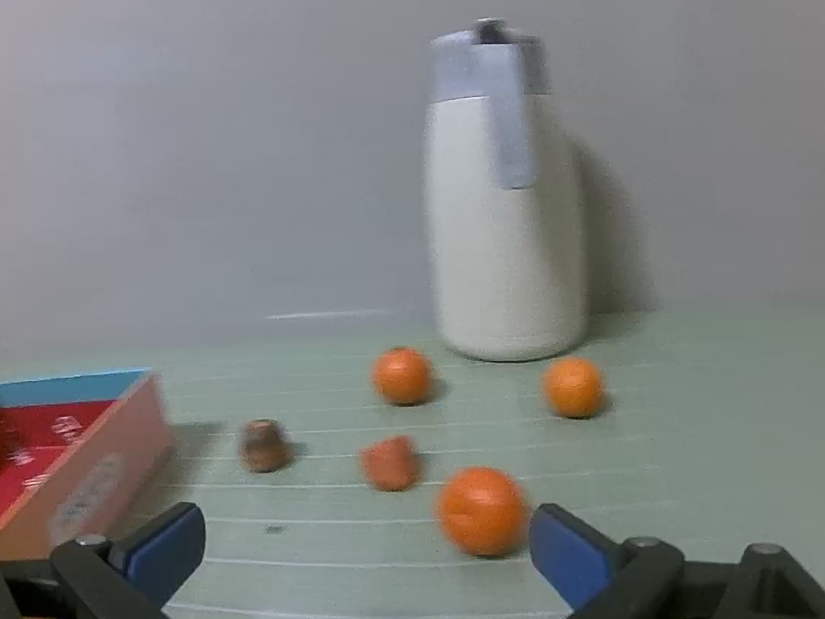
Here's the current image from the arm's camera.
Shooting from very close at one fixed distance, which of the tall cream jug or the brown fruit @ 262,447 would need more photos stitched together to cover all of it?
the tall cream jug
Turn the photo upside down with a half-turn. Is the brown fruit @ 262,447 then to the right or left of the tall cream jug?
right
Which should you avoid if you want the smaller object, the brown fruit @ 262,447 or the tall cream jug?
the tall cream jug
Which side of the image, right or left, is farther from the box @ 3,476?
right
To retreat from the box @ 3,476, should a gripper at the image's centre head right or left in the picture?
right
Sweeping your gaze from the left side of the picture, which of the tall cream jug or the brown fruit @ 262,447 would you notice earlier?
the brown fruit
